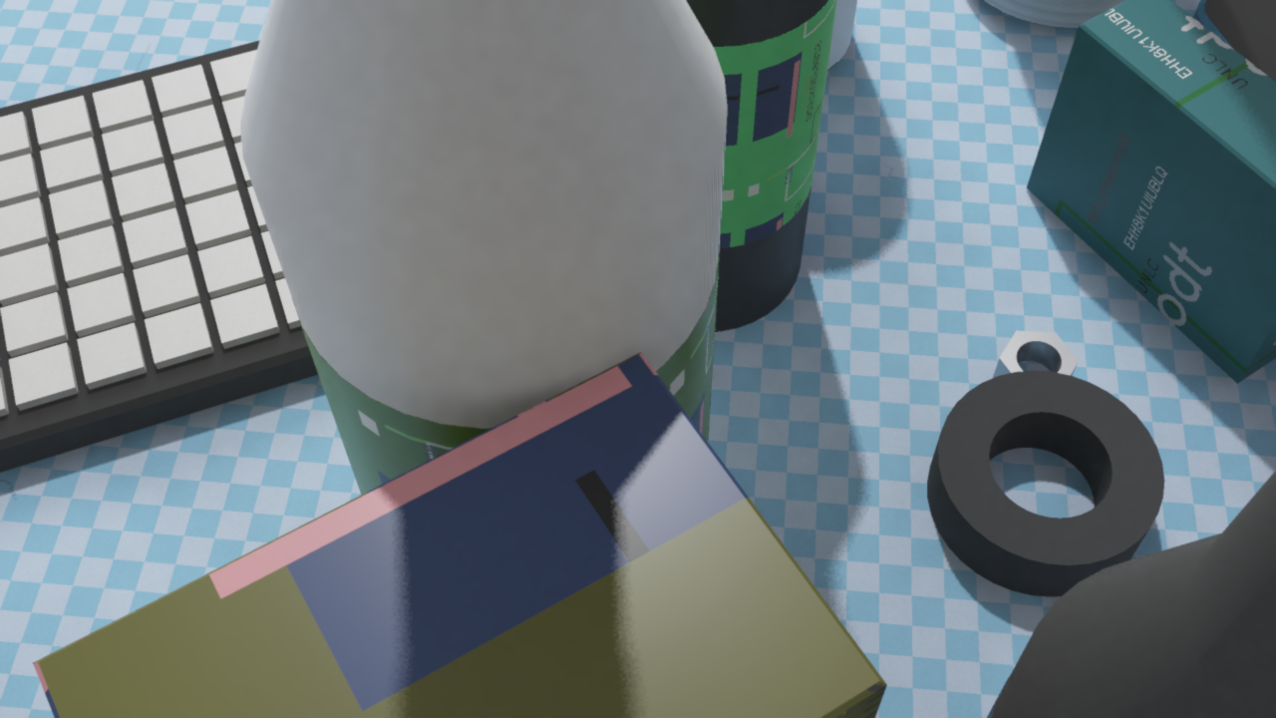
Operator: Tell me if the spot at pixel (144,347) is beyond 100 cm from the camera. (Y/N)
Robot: N
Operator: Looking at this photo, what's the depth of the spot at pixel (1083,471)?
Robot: I'd say 39.9 cm.
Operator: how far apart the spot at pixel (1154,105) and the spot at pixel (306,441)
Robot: I get 25.1 cm.
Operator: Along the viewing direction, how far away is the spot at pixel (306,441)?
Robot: Roughly 40.9 cm.
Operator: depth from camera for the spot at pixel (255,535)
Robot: 39.3 cm, roughly.
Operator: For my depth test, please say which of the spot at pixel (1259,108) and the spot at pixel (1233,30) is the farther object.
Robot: The spot at pixel (1233,30), by depth.
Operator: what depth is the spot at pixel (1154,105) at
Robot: It's roughly 39.0 cm from the lens.
